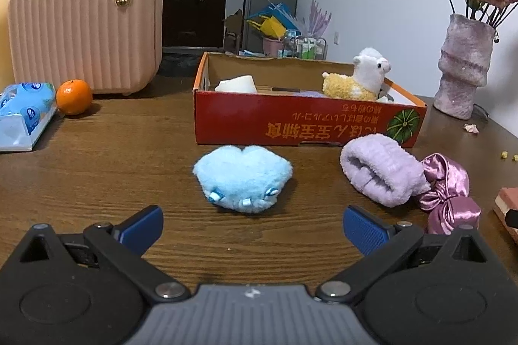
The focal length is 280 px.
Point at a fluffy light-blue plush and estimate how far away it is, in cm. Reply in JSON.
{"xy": [246, 181], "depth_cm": 23.5}
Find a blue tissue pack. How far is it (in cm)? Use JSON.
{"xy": [12, 125], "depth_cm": 26.4}
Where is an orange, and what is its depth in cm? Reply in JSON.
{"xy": [73, 96], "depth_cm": 36.8}
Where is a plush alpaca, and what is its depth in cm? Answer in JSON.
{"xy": [372, 67], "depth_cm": 43.0}
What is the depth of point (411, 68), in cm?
102.7
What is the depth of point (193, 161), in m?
0.313
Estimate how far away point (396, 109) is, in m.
0.347
